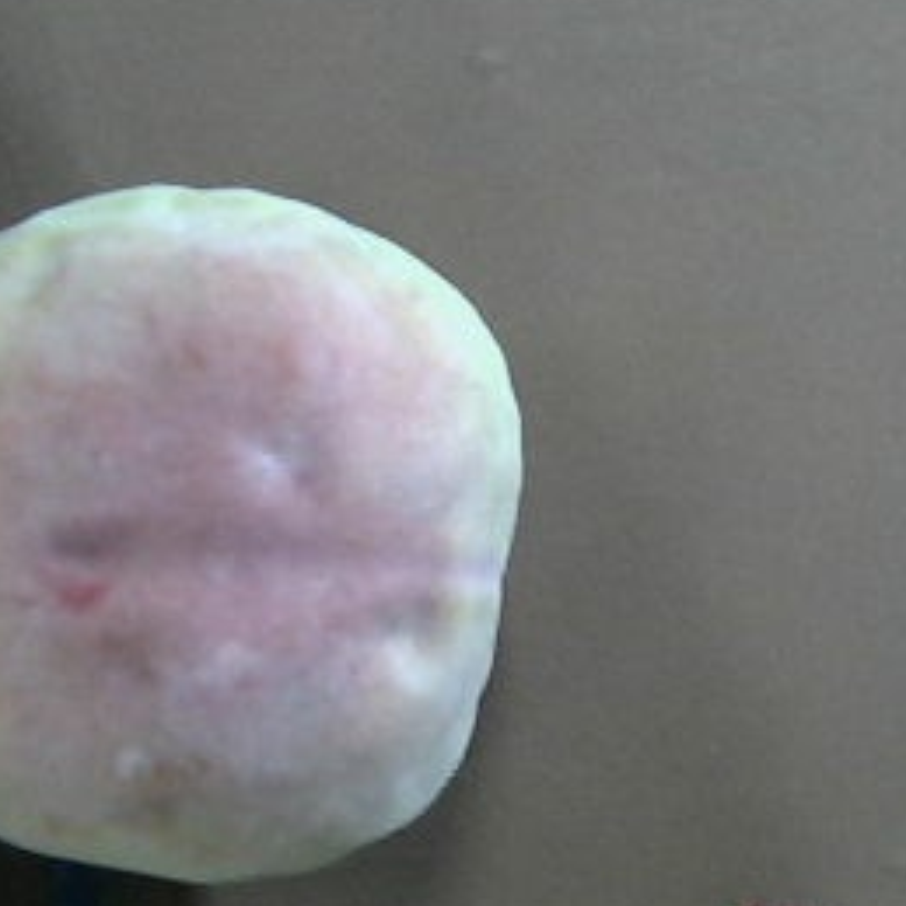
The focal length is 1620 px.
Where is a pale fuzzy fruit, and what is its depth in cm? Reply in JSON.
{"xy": [183, 466], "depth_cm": 15.5}
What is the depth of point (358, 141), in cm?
23.0
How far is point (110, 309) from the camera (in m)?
0.159
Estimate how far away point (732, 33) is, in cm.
23.1
